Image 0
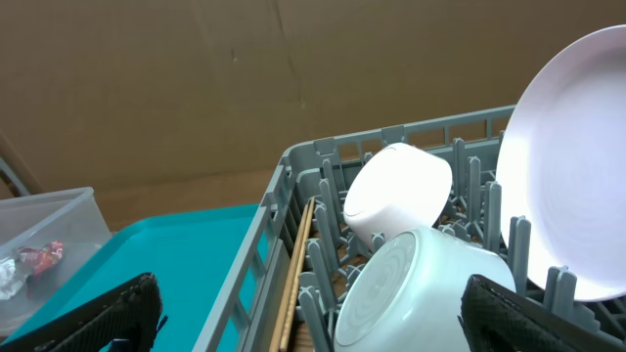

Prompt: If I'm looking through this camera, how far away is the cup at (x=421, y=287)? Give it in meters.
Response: About 0.168 m.

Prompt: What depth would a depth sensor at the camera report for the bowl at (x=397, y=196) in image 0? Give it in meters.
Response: Maybe 0.282 m.

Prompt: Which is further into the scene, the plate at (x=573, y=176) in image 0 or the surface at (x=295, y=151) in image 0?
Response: I'd go with the surface at (x=295, y=151) in image 0.

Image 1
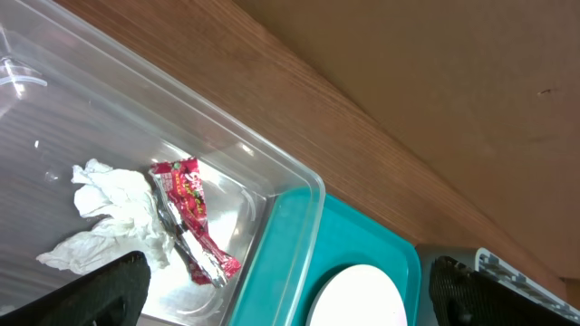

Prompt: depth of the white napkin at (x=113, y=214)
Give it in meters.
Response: Maybe 0.267 m.

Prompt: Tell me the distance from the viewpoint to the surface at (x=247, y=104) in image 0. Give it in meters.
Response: Its depth is about 0.619 m.

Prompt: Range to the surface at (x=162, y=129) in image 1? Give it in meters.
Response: Close to 0.311 m.

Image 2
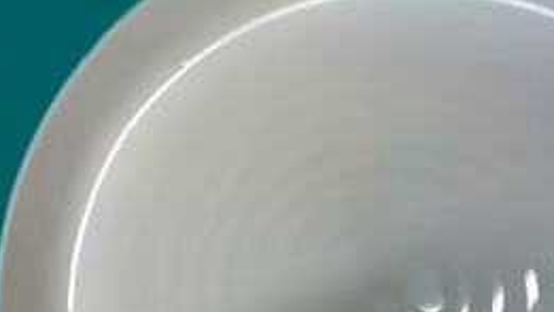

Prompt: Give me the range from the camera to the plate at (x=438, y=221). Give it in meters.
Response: Estimated at 0.178 m.

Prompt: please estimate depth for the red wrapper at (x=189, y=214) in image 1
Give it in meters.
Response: The depth is 0.283 m.

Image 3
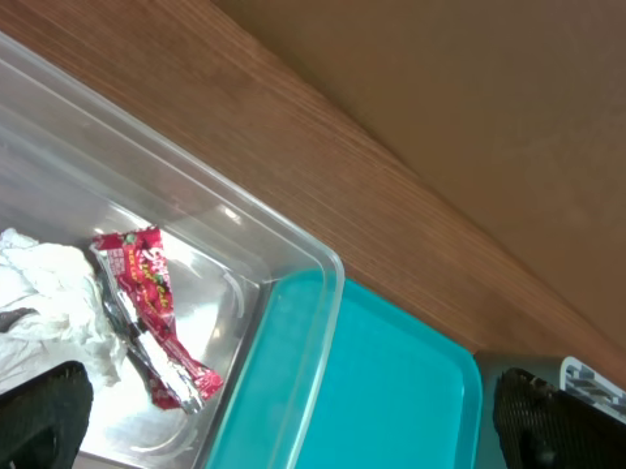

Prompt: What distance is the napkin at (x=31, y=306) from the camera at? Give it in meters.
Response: Roughly 0.258 m.

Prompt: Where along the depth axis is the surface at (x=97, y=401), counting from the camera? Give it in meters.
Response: I'd estimate 0.276 m.

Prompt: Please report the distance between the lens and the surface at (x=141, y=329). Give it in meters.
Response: Around 0.271 m.

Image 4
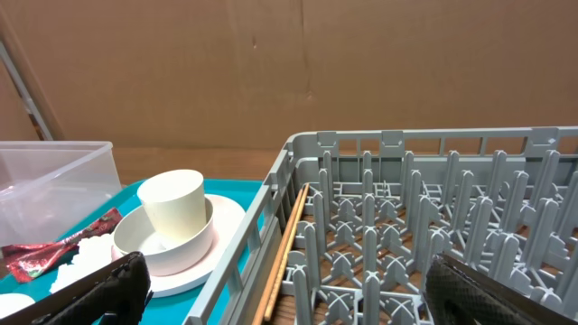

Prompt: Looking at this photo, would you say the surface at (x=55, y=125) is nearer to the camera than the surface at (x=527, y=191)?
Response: No.

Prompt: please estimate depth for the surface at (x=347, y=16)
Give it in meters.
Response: Depth: 0.513 m.

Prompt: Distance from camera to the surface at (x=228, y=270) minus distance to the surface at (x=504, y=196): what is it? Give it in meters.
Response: My estimate is -0.175 m.

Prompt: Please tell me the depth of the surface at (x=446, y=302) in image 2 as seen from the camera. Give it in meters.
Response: Around 0.172 m.

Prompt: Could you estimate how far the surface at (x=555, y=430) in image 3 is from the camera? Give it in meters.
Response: I'd estimate 0.076 m.

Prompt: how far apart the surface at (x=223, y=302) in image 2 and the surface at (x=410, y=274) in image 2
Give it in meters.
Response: The distance is about 0.045 m.

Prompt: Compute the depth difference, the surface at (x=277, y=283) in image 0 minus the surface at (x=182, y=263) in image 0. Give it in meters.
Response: Roughly -0.139 m.

